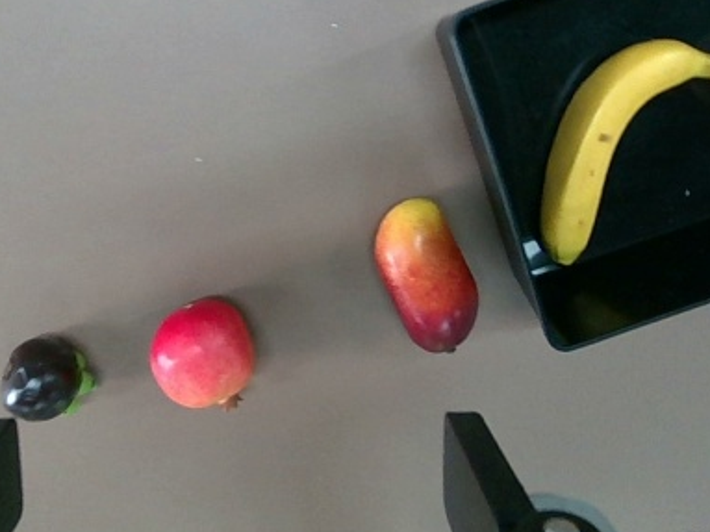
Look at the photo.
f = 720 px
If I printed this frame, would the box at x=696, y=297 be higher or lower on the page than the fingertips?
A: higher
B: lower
A: higher
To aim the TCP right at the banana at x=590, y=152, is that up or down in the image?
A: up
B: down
A: up
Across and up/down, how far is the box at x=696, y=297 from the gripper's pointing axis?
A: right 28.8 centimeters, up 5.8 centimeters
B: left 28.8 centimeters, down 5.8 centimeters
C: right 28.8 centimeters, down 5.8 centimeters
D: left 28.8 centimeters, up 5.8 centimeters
C: right 28.8 centimeters, down 5.8 centimeters
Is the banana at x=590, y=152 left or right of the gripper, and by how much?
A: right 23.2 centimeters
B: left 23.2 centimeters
A: right 23.2 centimeters
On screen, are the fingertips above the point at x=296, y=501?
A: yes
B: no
A: yes
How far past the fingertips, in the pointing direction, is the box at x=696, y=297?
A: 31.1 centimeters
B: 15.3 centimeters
A: 31.1 centimeters
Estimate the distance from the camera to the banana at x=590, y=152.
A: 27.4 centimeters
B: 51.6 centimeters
B: 51.6 centimeters
